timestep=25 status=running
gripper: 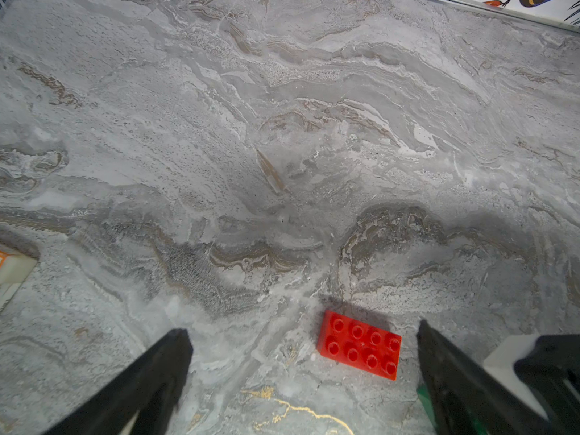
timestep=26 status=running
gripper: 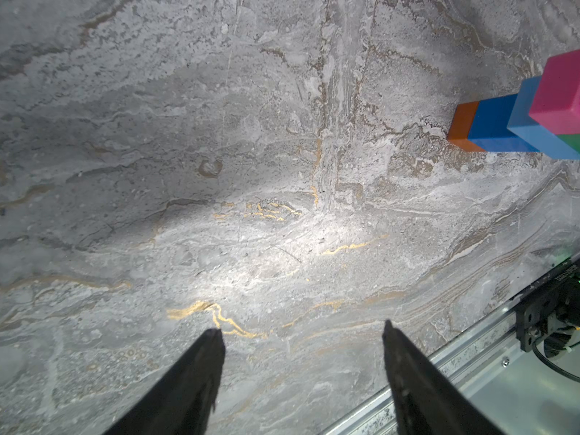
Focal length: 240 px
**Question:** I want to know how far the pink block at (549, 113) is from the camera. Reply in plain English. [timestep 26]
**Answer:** I'd say 12.3 cm.

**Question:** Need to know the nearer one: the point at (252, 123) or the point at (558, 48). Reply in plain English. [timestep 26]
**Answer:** The point at (252, 123) sits closer.

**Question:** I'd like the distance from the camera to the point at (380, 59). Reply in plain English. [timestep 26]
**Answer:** Its depth is about 17.5 cm.

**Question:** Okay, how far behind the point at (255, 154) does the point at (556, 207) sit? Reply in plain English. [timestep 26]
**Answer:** Close to 12.0 cm.

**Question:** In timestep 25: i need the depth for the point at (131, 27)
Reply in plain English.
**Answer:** Close to 27.2 cm.

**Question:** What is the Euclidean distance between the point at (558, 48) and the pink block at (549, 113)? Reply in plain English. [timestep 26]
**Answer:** 20.4 cm

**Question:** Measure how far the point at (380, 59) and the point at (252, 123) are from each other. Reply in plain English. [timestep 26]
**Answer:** Best guess: 10.8 cm.

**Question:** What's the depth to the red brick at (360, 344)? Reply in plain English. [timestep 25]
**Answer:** 19.9 cm from the camera.

